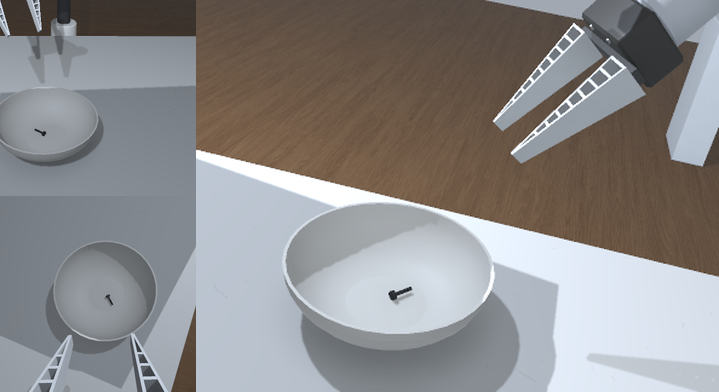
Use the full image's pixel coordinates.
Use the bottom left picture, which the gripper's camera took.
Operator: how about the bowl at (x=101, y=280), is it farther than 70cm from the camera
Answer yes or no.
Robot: no
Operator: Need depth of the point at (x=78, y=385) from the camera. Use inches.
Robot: The point at (x=78, y=385) sits about 12.3in away.
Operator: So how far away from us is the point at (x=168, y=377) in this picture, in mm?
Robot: That's 303mm.
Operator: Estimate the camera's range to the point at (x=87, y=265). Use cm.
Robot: Depth: 34.8cm.
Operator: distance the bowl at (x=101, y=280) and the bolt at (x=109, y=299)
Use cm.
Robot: Somewhere around 4.8cm.
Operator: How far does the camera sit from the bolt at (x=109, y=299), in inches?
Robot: Around 13.2in.
